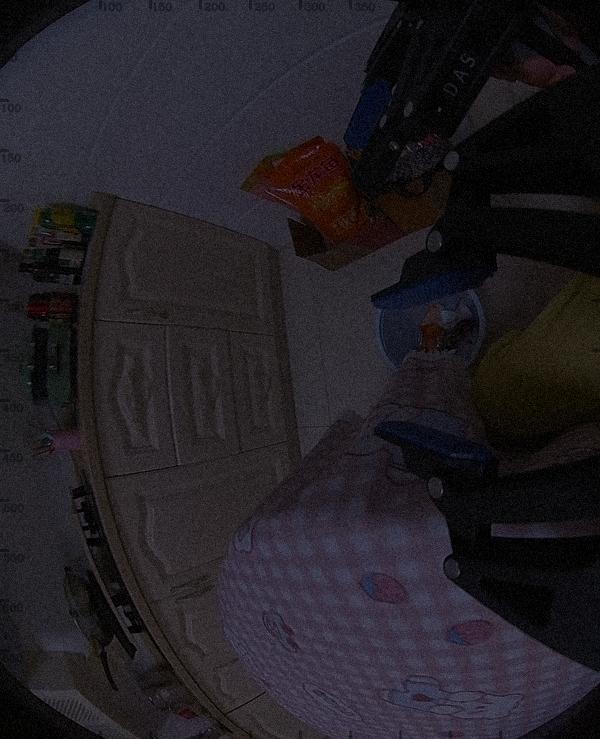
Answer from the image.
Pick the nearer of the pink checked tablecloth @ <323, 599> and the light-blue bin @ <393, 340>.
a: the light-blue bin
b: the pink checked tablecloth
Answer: b
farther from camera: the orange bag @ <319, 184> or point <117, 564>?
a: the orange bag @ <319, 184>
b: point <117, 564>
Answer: a
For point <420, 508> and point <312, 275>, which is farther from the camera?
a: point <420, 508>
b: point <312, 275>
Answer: b
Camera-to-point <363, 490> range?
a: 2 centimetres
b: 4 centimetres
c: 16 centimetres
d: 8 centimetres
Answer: c
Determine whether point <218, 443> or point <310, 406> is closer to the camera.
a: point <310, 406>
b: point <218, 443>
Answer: b
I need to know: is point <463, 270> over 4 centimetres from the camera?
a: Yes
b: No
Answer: a
